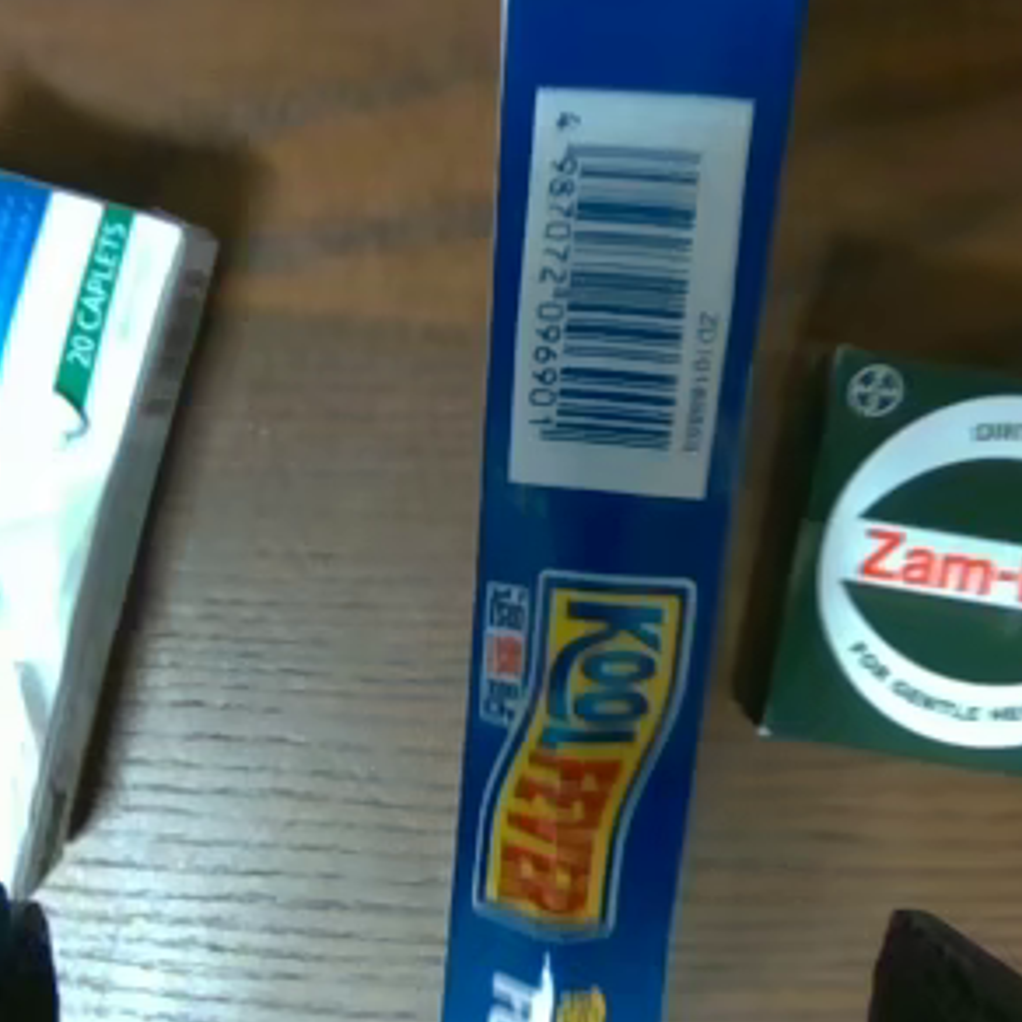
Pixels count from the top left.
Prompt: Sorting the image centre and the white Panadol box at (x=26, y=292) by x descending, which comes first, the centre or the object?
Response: the centre

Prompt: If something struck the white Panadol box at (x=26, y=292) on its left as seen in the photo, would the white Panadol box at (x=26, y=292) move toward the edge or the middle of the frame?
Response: the middle

